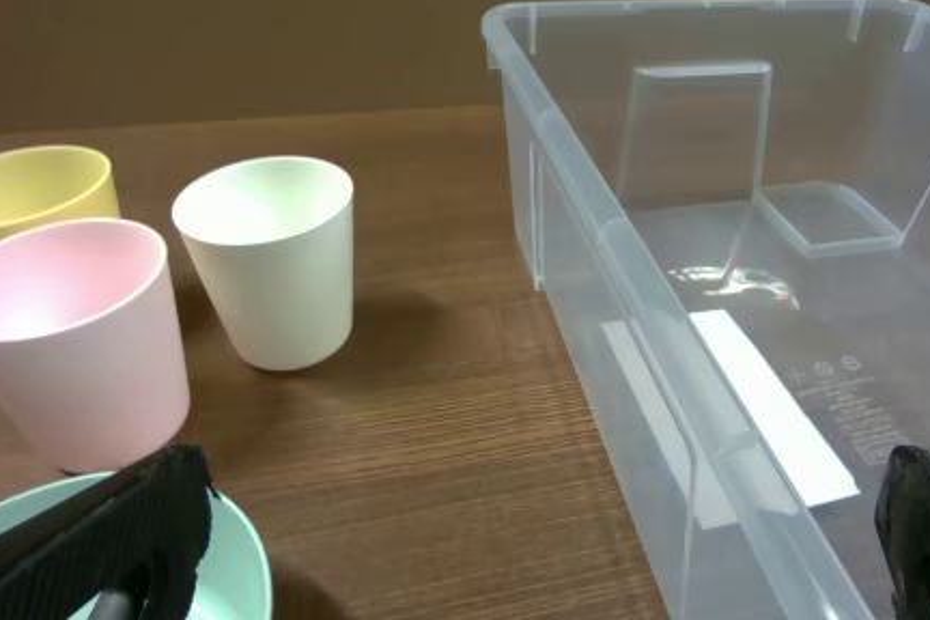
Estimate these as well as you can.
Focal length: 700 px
Could a small rightward step, from the camera's view, help line the gripper up with the pink cup?
no

If the image were flipped top to bottom before planning, on which side, left or right, would the container seen at <870, 220> appear?
right

In a list sorted by decreasing x-coordinate, would an object exactly at the image centre come after or before the pink cup?
before

